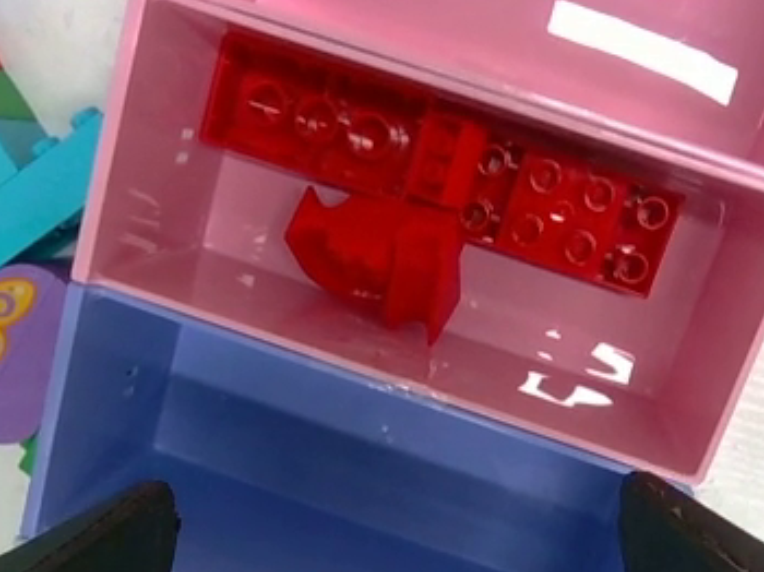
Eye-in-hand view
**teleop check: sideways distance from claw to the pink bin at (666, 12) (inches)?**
The arm's lateral step to align the jaws with the pink bin at (666, 12) is 3.0 in right.

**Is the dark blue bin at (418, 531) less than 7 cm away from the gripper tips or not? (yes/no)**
No

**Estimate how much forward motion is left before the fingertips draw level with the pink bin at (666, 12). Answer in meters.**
The axial distance from the jaws to the pink bin at (666, 12) is 0.162 m.

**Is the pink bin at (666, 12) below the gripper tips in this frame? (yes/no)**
No.

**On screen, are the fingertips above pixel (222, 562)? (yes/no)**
Yes.

